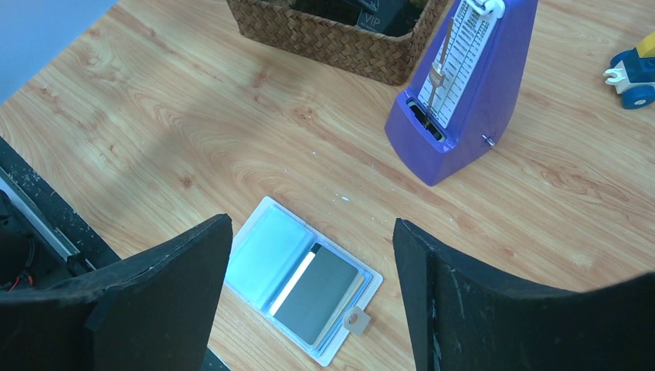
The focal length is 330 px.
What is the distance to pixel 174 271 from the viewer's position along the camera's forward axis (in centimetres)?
9.4

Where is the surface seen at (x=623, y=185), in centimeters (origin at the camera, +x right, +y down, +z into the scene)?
(31.2, 0.2, 34.2)

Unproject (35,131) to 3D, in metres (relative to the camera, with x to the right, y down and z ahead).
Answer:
(-0.418, -0.075, 0.475)

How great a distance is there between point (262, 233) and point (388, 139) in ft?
0.600

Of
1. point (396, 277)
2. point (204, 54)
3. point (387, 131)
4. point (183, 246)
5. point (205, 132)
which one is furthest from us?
point (204, 54)

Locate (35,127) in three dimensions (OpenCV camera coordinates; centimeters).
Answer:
(-41.9, -8.2, 47.8)

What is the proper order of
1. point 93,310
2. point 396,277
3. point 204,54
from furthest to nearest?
point 204,54 > point 396,277 > point 93,310

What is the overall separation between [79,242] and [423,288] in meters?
0.452

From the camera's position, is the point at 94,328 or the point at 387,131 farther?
the point at 387,131

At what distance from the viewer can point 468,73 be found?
9.93 inches

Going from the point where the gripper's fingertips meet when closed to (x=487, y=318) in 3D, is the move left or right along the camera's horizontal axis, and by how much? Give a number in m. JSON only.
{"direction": "right", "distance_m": 0.037}

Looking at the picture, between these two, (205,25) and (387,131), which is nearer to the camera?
(387,131)

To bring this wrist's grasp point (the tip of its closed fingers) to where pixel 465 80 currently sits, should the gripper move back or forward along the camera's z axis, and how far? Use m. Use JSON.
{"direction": "forward", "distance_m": 0.109}

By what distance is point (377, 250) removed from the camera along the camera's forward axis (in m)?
0.352

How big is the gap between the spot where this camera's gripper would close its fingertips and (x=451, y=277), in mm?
78

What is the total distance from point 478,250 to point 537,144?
143 millimetres

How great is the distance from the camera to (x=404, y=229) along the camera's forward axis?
0.127 metres

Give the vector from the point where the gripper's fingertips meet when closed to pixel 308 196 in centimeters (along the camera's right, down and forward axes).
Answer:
(-1.2, -0.3, 23.4)

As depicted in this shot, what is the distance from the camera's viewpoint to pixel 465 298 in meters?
0.072

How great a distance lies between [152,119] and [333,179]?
269mm

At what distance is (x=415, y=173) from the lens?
1.218ft

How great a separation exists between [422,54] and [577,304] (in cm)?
44.1

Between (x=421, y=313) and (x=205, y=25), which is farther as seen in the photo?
(x=205, y=25)

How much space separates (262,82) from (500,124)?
0.299 meters

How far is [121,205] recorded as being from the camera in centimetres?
41.2

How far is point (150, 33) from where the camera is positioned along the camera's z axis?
51.5 centimetres

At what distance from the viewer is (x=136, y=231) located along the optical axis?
0.396 metres
